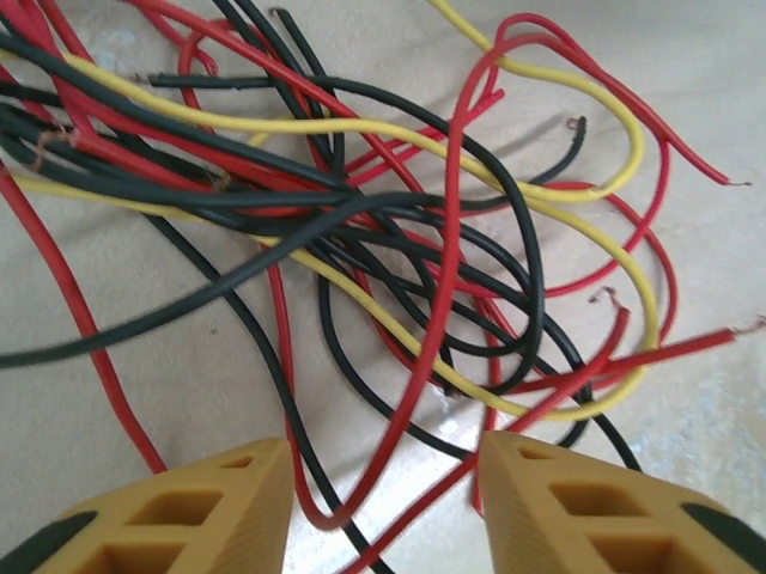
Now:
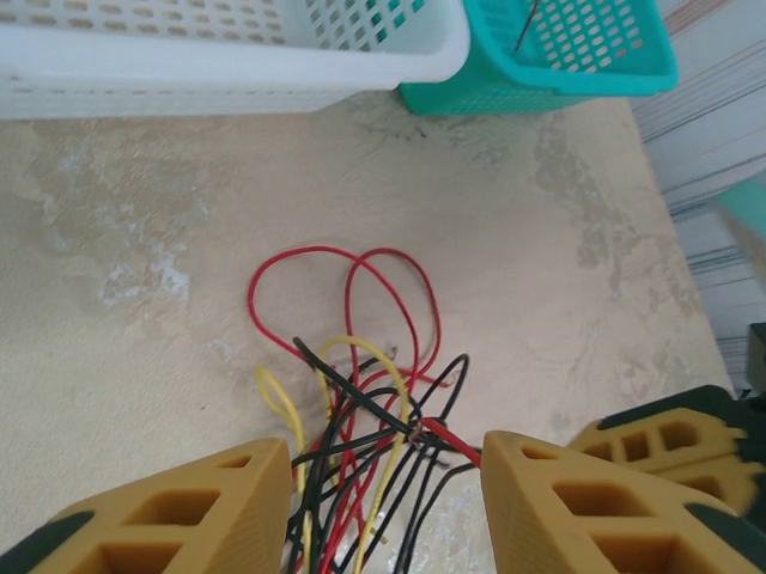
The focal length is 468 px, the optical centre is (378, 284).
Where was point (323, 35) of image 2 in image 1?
out of view
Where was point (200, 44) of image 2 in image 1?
out of view
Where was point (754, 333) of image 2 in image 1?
moved
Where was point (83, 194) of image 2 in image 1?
out of view
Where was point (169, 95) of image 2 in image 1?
out of view
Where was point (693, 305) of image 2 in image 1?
out of view
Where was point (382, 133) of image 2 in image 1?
out of view
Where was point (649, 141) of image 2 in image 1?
out of view
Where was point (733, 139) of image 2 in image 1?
out of view
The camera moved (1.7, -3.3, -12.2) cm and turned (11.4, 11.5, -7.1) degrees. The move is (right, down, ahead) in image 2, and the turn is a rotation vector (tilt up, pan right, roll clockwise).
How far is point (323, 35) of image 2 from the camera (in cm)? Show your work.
In image 1: out of view, so can't triangulate
Estimated depth ≈ 29.7 cm
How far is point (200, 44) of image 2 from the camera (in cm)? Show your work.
In image 1: out of view, so can't triangulate
Estimated depth ≈ 15.9 cm
